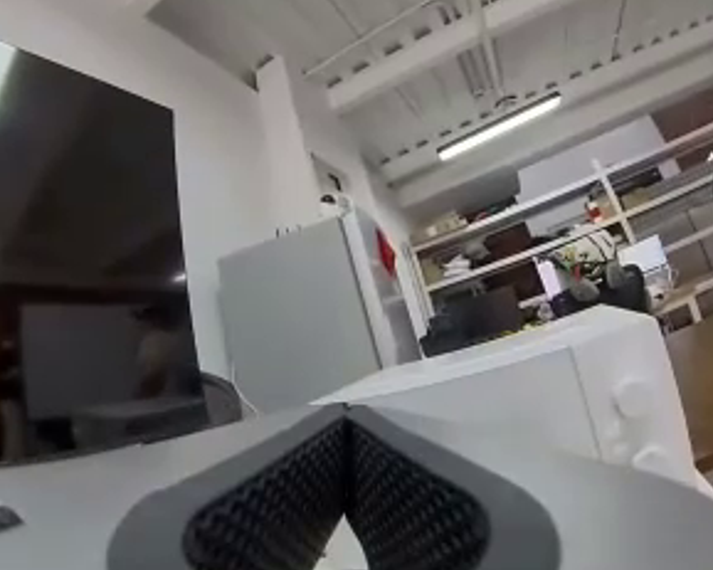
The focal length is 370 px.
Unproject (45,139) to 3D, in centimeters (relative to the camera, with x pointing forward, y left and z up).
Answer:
(50.5, 55.3, 23.3)

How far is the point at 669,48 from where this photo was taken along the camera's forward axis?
2672 millimetres

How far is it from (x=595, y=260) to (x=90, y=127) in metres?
2.096

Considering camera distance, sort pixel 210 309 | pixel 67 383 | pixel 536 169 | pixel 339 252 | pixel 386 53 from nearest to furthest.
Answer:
pixel 67 383
pixel 339 252
pixel 210 309
pixel 386 53
pixel 536 169

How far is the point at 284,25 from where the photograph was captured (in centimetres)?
183.5

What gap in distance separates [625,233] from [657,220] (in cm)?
156.1

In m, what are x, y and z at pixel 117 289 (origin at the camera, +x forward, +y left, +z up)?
(0.597, 0.421, -0.022)

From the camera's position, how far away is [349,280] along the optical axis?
1.146 meters

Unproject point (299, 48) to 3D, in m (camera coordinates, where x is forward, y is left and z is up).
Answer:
(2.045, 0.365, 1.500)

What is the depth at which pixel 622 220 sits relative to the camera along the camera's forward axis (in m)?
2.897

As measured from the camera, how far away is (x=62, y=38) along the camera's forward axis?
3.016 feet

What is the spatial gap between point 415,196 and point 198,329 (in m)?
3.312

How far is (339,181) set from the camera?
2208 millimetres

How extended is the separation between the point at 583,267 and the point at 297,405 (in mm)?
1516

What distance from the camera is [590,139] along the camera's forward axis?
364.4cm

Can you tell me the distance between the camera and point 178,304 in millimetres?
701

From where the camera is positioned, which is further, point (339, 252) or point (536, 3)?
point (536, 3)

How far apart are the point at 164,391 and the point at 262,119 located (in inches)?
72.51

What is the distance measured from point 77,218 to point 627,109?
4561mm

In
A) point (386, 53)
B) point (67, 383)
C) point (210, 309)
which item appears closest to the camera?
point (67, 383)

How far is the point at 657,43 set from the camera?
8.918 feet

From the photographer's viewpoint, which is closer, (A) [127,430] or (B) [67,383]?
(B) [67,383]

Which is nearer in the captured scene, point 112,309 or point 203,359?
point 112,309
